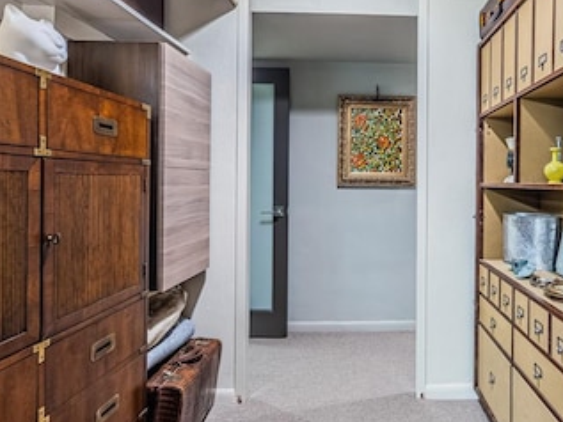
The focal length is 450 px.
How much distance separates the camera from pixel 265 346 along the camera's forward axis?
142 inches

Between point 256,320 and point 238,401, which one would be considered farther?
point 256,320

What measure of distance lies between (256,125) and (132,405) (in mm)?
2295

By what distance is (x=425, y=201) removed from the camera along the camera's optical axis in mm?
2474

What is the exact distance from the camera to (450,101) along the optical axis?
94.8 inches

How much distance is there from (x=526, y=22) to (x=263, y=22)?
1694 millimetres

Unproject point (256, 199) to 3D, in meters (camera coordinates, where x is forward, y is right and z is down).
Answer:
(3.78, -0.15, -0.11)

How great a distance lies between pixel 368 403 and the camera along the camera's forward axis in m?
2.56

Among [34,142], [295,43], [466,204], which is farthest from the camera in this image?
[295,43]

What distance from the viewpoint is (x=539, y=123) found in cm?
180

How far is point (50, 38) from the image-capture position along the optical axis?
1.65 metres

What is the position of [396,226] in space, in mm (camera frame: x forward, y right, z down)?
(3731, 1003, 122)

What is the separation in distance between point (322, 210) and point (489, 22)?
6.74ft

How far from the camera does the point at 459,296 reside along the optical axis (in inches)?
97.8

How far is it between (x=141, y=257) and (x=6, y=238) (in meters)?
0.68

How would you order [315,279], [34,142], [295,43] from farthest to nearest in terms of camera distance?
1. [315,279]
2. [295,43]
3. [34,142]

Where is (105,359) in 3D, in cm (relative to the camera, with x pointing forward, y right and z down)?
(177, -56, 50)

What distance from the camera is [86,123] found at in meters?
1.60

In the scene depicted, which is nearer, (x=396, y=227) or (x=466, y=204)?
(x=466, y=204)

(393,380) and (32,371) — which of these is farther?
(393,380)

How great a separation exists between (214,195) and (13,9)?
51.2 inches

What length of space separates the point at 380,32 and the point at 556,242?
176 cm

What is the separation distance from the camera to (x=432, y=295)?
8.21ft
